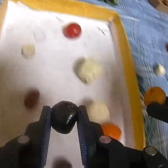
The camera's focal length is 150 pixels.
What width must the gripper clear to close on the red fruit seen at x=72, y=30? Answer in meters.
about 0.033 meters
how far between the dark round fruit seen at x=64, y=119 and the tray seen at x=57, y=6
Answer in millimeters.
about 234 millimeters
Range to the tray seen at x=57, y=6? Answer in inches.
about 10.9 inches
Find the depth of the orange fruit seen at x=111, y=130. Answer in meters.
about 0.195 meters
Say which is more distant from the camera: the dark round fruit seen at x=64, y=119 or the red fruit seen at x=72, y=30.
the red fruit
